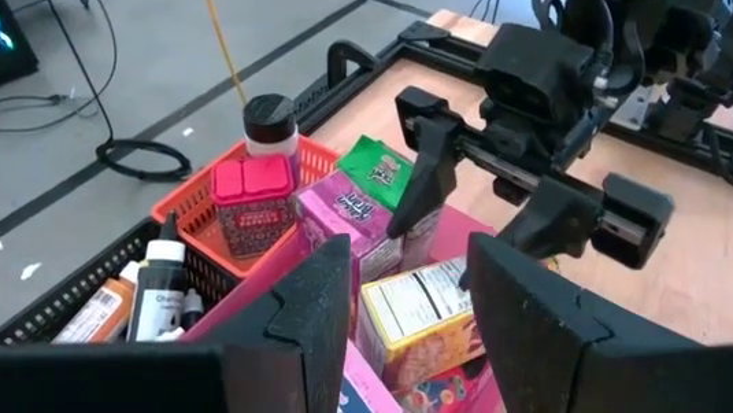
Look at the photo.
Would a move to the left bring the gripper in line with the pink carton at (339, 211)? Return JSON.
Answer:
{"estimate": true}
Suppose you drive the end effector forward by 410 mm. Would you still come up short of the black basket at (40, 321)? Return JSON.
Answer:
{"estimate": false}
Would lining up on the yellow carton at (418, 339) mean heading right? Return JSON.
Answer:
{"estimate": true}
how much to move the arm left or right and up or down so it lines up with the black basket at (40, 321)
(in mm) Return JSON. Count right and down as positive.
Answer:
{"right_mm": -246, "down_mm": 156}
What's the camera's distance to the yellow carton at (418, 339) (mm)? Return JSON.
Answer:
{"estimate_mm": 239}
